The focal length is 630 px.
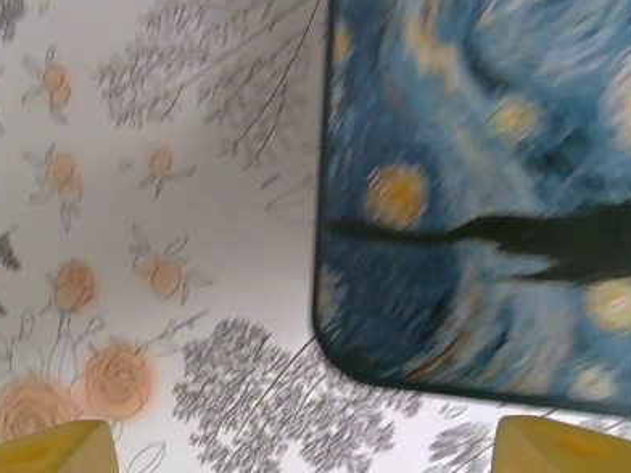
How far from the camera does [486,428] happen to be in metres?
0.198

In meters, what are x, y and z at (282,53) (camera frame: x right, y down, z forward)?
(-0.012, -0.064, 0.216)

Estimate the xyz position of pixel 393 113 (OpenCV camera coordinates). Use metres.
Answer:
(0.016, -0.026, 0.131)

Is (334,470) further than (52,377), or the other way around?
(52,377)

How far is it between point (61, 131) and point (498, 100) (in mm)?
175

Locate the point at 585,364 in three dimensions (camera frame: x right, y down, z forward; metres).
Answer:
(0.051, 0.024, 0.121)

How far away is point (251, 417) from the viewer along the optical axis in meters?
0.217

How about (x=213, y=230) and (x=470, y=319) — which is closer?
(x=470, y=319)

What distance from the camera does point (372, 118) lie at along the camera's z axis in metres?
0.132

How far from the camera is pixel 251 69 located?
0.219 meters

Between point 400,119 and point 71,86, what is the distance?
158 millimetres

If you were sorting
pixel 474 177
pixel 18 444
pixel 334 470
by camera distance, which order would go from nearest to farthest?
pixel 18 444 → pixel 474 177 → pixel 334 470

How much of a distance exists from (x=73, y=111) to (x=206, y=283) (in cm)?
8.6

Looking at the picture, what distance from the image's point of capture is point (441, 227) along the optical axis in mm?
129

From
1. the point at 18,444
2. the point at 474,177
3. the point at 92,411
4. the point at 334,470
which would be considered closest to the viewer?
the point at 18,444

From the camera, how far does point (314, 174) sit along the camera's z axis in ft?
0.696

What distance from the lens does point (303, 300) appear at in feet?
0.697

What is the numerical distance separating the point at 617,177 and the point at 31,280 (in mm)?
208

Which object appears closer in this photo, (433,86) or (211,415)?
(433,86)

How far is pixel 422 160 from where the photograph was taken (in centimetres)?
13.0

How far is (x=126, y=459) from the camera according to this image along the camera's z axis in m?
0.228

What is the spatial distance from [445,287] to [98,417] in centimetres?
15.8
